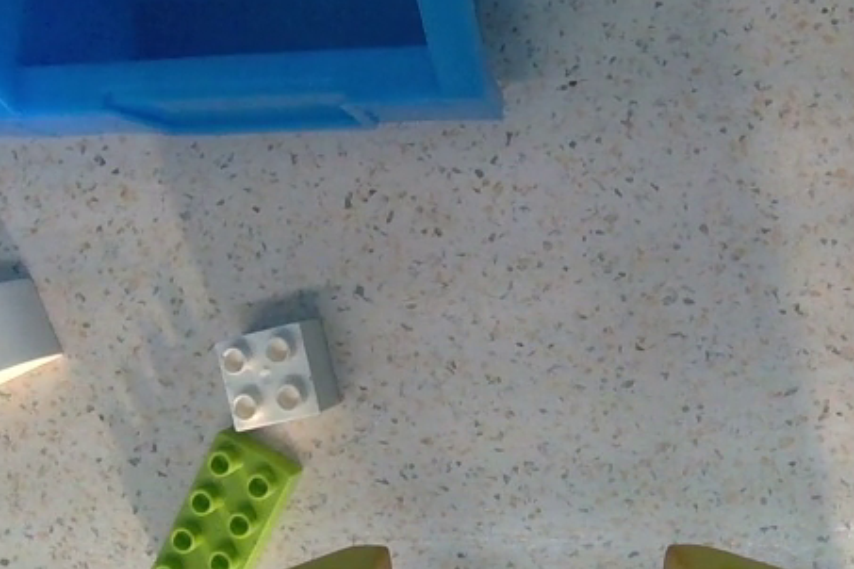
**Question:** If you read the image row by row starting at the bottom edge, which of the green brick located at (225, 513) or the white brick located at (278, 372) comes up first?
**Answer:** the green brick

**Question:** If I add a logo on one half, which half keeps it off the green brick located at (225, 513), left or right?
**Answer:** right

